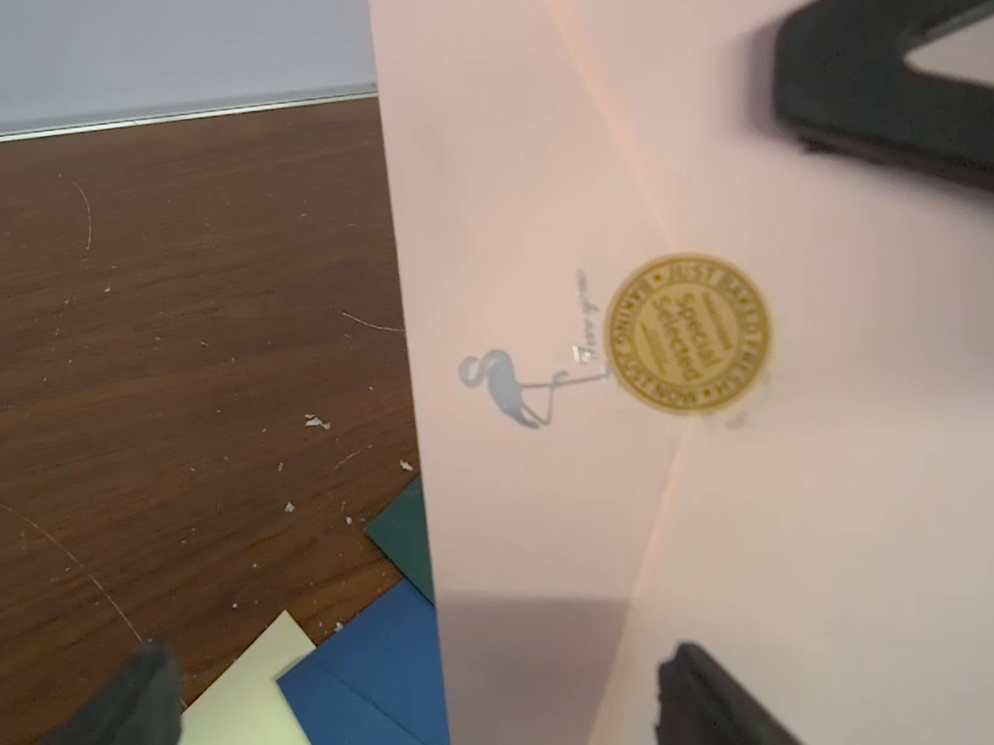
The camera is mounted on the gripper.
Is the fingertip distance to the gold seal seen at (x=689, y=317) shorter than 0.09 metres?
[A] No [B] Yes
B
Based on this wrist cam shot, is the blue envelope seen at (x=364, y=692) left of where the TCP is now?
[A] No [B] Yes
B
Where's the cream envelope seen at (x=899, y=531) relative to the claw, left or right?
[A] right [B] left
A
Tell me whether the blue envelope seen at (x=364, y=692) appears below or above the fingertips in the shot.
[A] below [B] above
A
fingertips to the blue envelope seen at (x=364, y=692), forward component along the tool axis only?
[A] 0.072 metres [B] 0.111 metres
B
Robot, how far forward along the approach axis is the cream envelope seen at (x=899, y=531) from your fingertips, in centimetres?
0.9 centimetres
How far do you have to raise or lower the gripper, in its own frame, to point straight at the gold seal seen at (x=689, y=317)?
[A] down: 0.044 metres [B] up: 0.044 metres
B
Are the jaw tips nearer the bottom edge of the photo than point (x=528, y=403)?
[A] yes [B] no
A
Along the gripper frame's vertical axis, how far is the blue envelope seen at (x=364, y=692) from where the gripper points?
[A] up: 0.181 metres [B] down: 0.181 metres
B
